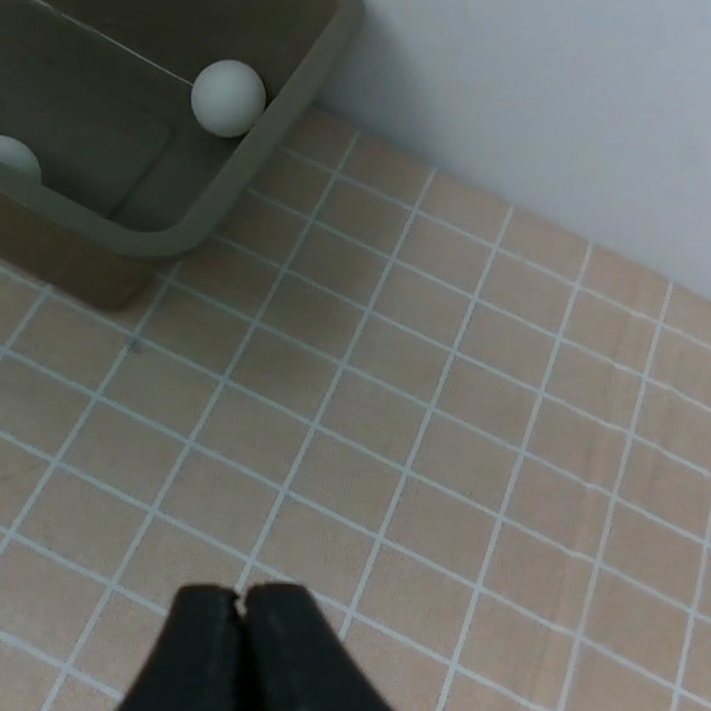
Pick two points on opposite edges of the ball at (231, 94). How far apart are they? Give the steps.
True size: about 3.8 cm
Edges: (201, 124), (254, 72)
Size in the image = sqrt((254 - 201)^2 + (124 - 72)^2) = 74 px
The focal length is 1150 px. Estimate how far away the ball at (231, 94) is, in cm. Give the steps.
Distance = focal length * true size / size in the image = 1150 * 3.8 / 74 = 59.1 cm
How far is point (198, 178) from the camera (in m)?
0.603
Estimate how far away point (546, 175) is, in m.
0.627
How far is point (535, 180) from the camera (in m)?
0.631
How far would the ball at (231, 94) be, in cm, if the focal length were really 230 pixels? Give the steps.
Distance = focal length * true size / size in the image = 230 * 3.8 / 74 = 11.8 cm
